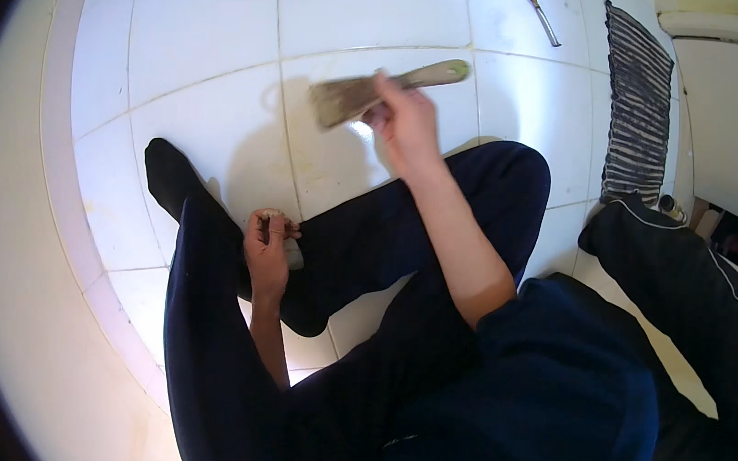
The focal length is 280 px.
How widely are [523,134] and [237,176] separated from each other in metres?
0.483

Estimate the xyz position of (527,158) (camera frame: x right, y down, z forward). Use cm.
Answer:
(21.1, -9.4, 32.1)

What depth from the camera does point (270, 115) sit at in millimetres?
361

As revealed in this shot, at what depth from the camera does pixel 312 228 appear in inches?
16.63

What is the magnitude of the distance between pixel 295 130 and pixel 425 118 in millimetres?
197

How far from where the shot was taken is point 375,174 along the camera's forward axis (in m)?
0.409

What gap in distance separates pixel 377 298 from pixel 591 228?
51.4cm

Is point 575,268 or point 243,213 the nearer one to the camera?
point 243,213

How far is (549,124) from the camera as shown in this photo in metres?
0.416

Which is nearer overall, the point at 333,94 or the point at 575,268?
the point at 333,94

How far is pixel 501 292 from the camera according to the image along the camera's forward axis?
0.314 m

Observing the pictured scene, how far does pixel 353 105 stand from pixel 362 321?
1.309ft

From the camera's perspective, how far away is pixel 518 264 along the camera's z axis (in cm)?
36.3

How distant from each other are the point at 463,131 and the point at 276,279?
1.176 ft

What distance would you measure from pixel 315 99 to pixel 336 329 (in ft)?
1.393

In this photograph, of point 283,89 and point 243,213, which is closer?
point 283,89

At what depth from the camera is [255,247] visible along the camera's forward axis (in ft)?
1.162

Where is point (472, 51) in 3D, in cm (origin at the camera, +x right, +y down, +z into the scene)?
(16.0, -28.3, 35.4)

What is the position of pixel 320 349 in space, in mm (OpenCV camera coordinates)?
(-121, 291, 630)

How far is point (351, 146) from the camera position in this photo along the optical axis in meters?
0.396

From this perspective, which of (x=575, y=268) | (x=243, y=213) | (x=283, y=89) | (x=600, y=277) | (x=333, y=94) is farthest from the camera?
(x=575, y=268)

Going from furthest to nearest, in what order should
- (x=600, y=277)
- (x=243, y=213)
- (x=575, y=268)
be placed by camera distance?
(x=575, y=268)
(x=600, y=277)
(x=243, y=213)

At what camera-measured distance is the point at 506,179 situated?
32.2 cm
